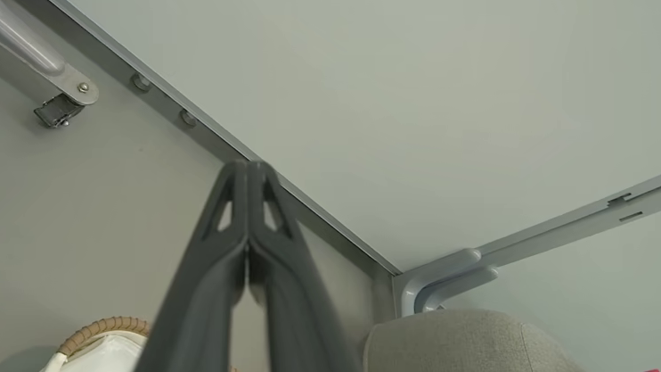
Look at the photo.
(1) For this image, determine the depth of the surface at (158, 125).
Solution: 69.6cm
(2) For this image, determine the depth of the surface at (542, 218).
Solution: 84.8cm
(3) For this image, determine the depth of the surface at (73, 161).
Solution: 54.1cm
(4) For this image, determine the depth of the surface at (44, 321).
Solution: 43.7cm
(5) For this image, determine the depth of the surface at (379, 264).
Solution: 96.1cm
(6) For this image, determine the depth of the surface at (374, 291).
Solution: 99.7cm
